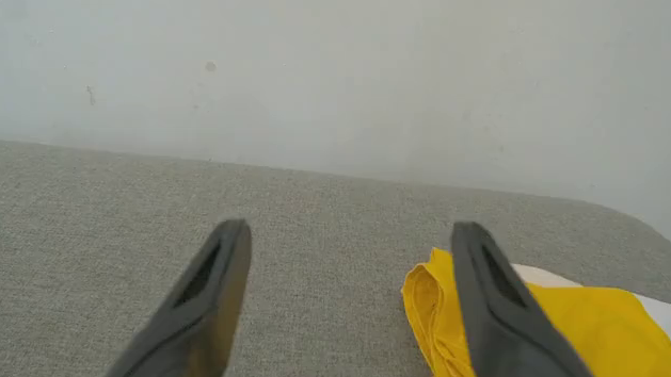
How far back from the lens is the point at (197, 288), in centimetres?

It's 9 centimetres away.

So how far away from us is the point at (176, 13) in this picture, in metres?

The camera is 0.51 metres from the point at (176, 13).

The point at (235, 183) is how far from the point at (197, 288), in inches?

roughly 13 inches

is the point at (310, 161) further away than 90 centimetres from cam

no

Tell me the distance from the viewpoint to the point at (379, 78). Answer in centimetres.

Roughly 53 centimetres from the viewpoint.

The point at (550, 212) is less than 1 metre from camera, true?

yes

